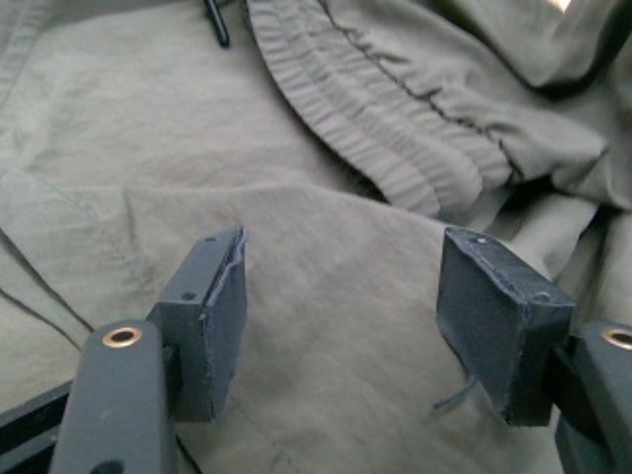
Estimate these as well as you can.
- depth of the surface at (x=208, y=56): 19.9 centimeters.
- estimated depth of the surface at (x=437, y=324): 9.9 centimeters.
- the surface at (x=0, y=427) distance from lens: 5.8 centimeters.
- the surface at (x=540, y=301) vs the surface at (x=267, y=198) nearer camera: The surface at (x=540, y=301).
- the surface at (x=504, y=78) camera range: 21.5 centimeters.
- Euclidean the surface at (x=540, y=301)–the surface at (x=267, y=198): 7.9 centimeters.
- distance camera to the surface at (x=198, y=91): 18.6 centimeters.
